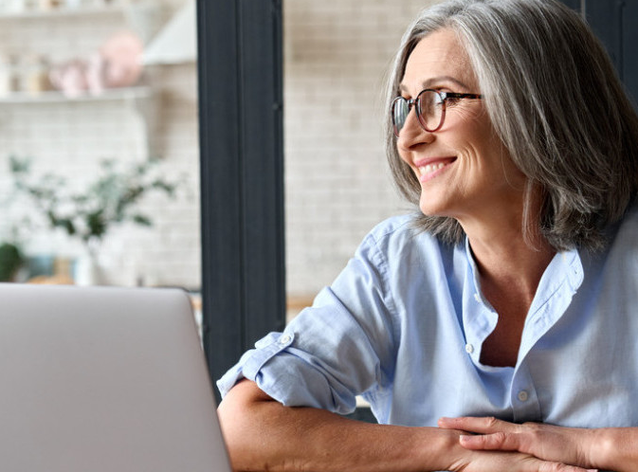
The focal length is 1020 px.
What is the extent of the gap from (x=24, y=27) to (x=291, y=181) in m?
1.90

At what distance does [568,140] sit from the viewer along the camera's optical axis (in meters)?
1.66

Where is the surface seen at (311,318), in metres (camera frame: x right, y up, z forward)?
(-0.01, -0.14, 1.67)

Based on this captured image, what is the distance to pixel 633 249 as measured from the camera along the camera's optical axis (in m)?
1.68

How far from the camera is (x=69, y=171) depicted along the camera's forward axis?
20.2 feet

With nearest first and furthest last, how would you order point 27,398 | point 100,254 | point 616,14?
1. point 27,398
2. point 616,14
3. point 100,254

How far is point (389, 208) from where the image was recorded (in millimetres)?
5863

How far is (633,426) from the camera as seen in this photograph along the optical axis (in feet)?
5.12

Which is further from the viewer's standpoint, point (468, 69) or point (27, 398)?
point (468, 69)

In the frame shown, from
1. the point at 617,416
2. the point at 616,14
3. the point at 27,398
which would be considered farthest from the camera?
the point at 616,14

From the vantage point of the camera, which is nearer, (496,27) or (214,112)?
(496,27)

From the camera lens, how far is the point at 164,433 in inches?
32.8

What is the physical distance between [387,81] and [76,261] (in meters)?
4.44

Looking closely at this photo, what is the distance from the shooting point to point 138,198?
6.01 m

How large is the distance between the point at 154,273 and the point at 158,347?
205 inches

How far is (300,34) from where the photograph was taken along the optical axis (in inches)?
241

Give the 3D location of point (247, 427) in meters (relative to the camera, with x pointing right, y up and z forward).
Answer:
(-0.10, -0.28, 1.46)

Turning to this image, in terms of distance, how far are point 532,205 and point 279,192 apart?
900 millimetres

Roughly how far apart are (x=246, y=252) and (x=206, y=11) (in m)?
0.60

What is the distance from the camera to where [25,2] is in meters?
6.19

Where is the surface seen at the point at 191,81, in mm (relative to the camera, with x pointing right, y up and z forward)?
(-780, 943, 6202)

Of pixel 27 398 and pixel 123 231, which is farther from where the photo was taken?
pixel 123 231

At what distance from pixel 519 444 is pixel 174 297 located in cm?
75
